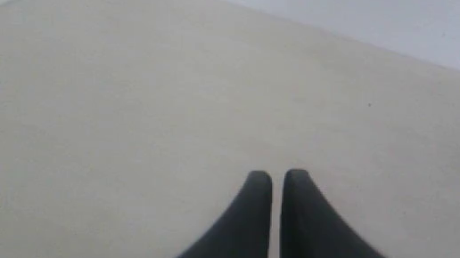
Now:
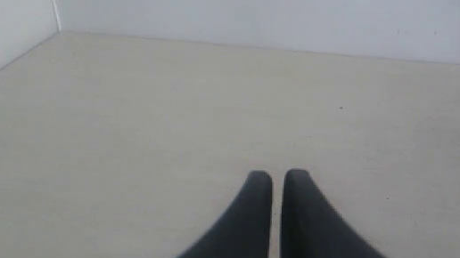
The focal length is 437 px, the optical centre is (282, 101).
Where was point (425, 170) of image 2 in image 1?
[447, 188]
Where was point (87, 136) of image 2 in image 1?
[109, 83]
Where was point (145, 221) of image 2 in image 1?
[155, 183]
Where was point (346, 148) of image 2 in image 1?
[369, 148]
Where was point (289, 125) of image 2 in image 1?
[313, 112]
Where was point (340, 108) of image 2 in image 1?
[369, 104]
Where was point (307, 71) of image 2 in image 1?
[339, 59]
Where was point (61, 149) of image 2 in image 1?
[81, 91]
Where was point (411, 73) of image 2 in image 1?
[446, 81]
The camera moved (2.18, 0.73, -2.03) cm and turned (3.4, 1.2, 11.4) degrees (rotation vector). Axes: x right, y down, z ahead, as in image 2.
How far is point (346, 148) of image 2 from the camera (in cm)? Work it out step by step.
Match in image 1: (369, 148)
Lens distortion: small
With the camera's turn undone = (369, 148) rotated by (-3.4, -1.2, -11.4) degrees = (370, 157)
Parallax in x = 370 - 346 = 24 px
Pixels from centre = 370 - 282 = 88 px
Depth = (focal length × move right - pixels from centre × move ahead) / parallax = (437 × 2.18 - 88 × (-2.03)) / 24 = (952.66 - (-178.64)) / 24 = 1131.3 / 24 = 47.1 cm
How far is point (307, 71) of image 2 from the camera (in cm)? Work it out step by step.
Match in image 1: (339, 59)
Lens distortion: small
With the camera's turn undone = (339, 59) rotated by (-3.4, -1.2, -11.4) degrees = (323, 76)
Parallax in x = 323 - 307 = 16 px
Pixels from centre = 323 - 282 = 41 px
Depth = (focal length × move right - pixels from centre × move ahead) / parallax = (437 × 2.18 - 41 × (-2.03)) / 16 = (952.66 - (-83.23)) / 16 = 1035.89 / 16 = 64.7 cm
